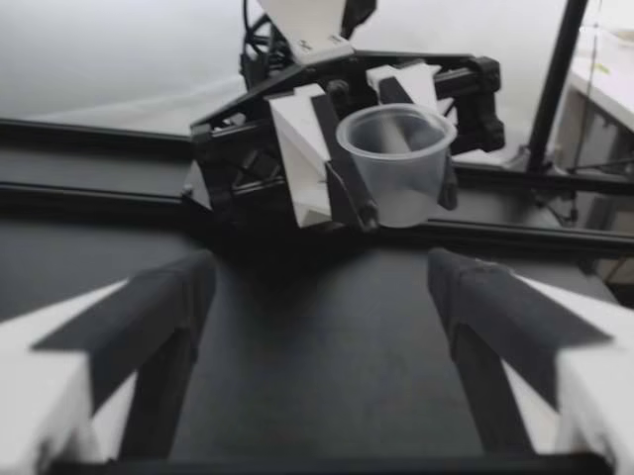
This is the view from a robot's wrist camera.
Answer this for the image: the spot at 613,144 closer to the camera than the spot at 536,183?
no
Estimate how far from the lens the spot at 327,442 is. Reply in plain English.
I'd say 0.389 m.
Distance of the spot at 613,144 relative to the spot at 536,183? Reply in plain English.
About 0.509 m, straight-line.
